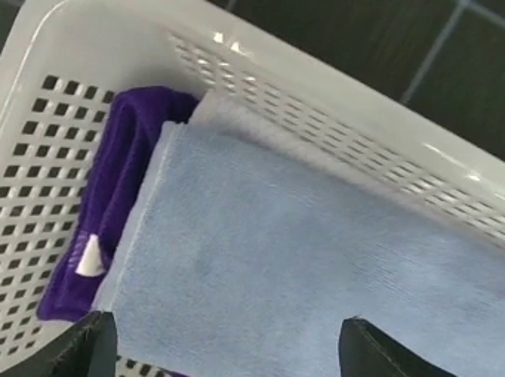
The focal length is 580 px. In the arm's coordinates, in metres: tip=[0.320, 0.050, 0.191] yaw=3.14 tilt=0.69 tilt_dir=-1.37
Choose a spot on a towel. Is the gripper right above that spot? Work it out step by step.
Towel: at (248, 253)
Going straight down, the gripper lands at: (274, 244)
Error right in the image ≈ -0.012 m
Error up in the image ≈ -0.005 m
Image right, in the arm's axes = (cos(yaw), sin(yaw)) = (cos(3.14), sin(3.14)) = (-1.000, 0.002)
Image up, in the arm's axes = (-sin(yaw), cos(yaw)) = (-0.002, -1.000)
Move = error right · image right + error up · image up = -0.012 · (-1.000, 0.002) + (-0.005) · (-0.002, -1.000) = (0.012, 0.005) m
New position = tip + move = (0.320, 0.050) + (0.012, 0.005) = (0.332, 0.055) m
Length of the move = √(0.012² + 0.005²) = 0.013 m
Lined up (within 0.02 m)? 0.013 < 0.02, so yes
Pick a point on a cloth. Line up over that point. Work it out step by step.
Cloth: at (139, 110)
Going straight down, the gripper lands at: (274, 244)
Error right in the image ≈ -0.063 m
Error up in the image ≈ 0.060 m
Image right, in the arm's axes = (cos(yaw), sin(yaw)) = (cos(3.14), sin(3.14)) = (-1.000, 0.002)
Image up, in the arm's axes = (-sin(yaw), cos(yaw)) = (-0.002, -1.000)
Move = error right · image right + error up · image up = -0.063 · (-1.000, 0.002) + 0.060 · (-0.002, -1.000) = (0.063, -0.060) m
New position = tip + move = (0.320, 0.050) + (0.063, -0.060) = (0.383, -0.010) m
Length of the move = √(0.063² + (-0.060)²) = 0.087 m
Lined up to begin with (within 0.02 m)? 0.087 ≥ 0.02, so no
